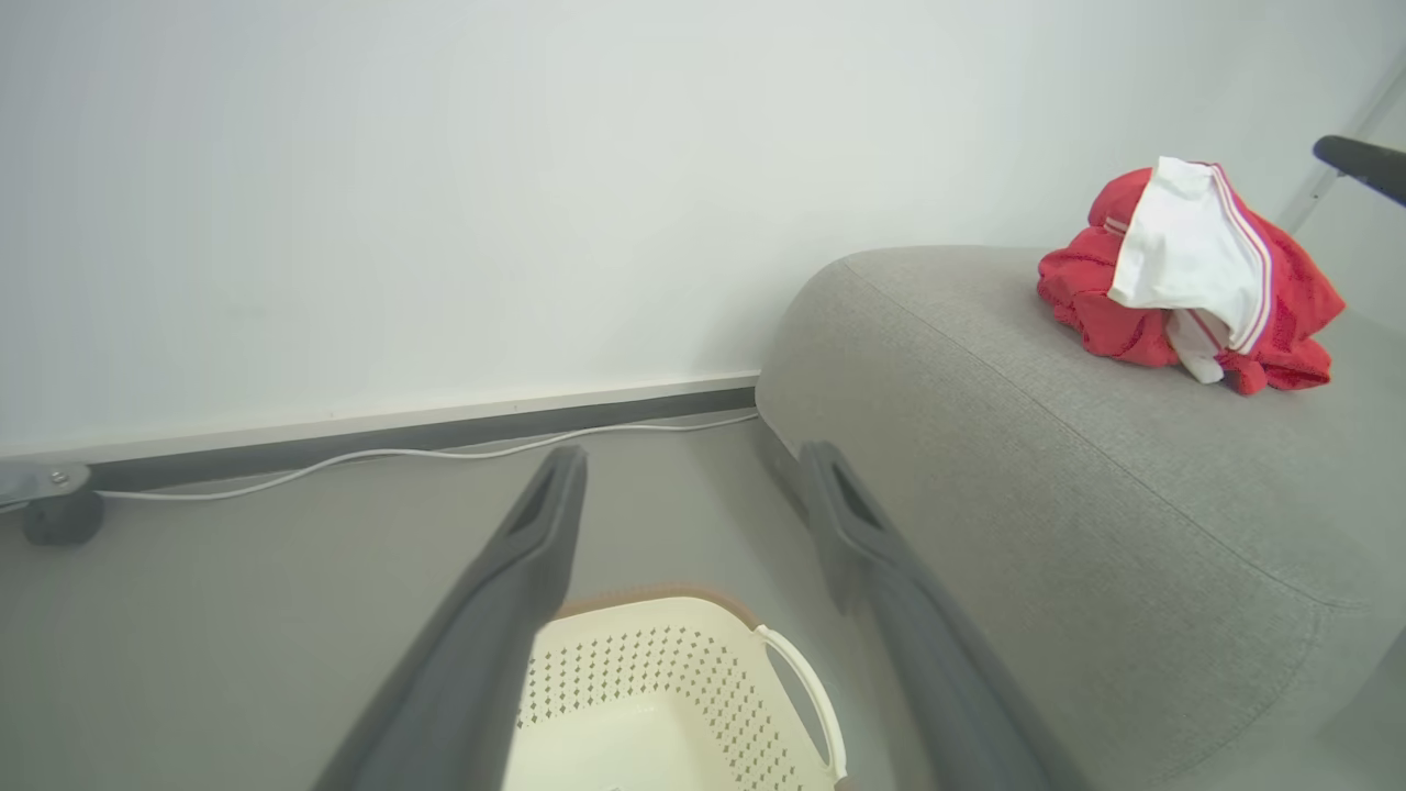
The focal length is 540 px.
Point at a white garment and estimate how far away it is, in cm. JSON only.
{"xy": [1193, 254], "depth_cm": 38.1}
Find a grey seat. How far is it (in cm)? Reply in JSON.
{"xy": [1149, 517], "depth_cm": 34.8}
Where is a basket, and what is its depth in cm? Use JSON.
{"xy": [656, 710], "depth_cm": 48.7}
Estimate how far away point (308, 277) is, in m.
0.512
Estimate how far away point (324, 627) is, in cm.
49.5
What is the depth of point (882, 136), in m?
0.681
